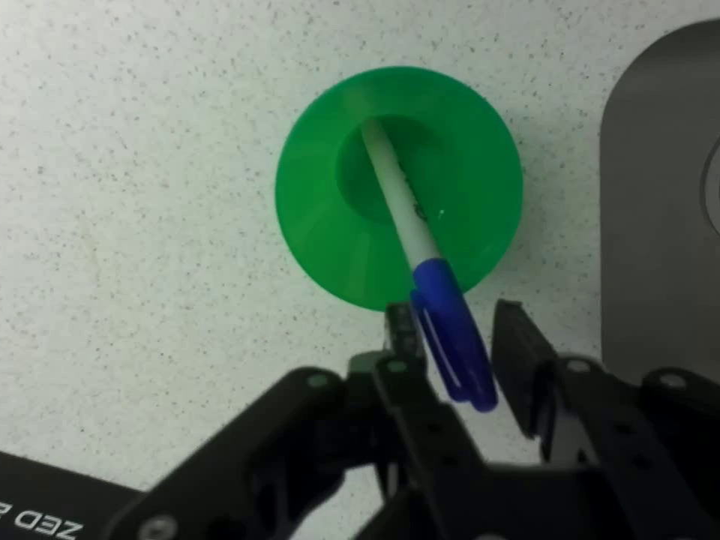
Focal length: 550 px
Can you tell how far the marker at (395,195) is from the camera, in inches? About 8.2 in.
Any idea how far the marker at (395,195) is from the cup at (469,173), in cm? About 2.9 cm.
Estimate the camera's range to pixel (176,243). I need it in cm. About 26.6 cm.
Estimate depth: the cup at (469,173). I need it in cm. About 20.9 cm.
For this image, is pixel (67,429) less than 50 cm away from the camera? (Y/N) Y.
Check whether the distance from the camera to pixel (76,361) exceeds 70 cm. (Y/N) N.
